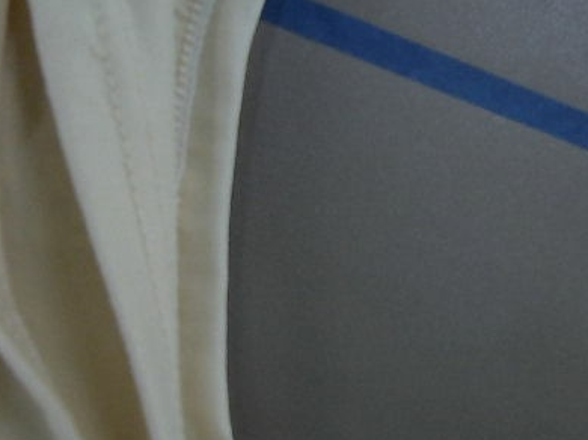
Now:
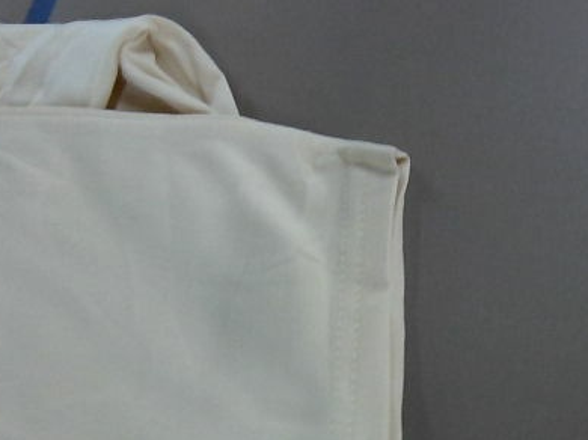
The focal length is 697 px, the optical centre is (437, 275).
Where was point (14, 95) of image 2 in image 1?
out of view
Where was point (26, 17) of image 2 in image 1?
out of view
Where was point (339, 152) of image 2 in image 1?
out of view
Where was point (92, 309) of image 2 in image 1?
out of view
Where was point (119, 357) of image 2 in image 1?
out of view
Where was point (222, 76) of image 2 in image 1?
out of view
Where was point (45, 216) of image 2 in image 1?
out of view
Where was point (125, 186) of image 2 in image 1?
out of view
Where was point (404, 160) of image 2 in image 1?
out of view
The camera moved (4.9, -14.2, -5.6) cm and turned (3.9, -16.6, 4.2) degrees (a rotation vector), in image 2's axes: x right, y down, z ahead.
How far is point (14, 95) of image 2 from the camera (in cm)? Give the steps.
Match in image 1: out of view, so can't triangulate
Depth by eye ≈ 26.4 cm
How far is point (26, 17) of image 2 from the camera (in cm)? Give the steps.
Match in image 1: out of view, so can't triangulate
Depth by eye ≈ 28.0 cm
